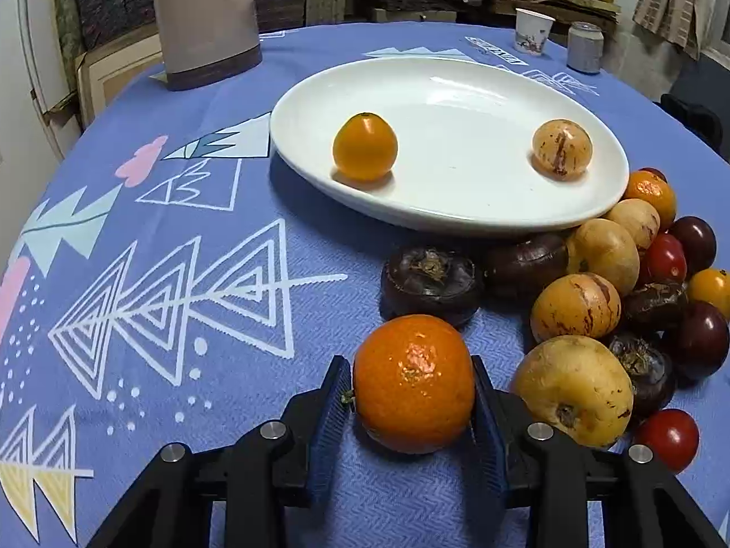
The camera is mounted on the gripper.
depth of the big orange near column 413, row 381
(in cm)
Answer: 9.3 centimeters
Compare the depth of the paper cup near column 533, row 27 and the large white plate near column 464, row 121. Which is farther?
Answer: the paper cup
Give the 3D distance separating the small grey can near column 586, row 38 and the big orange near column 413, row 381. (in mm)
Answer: 625 millimeters
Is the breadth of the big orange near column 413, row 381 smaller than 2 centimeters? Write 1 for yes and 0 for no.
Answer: 0
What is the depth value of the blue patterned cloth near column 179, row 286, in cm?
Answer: 15.4 centimeters
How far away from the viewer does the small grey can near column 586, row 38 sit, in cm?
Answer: 42.5 centimeters
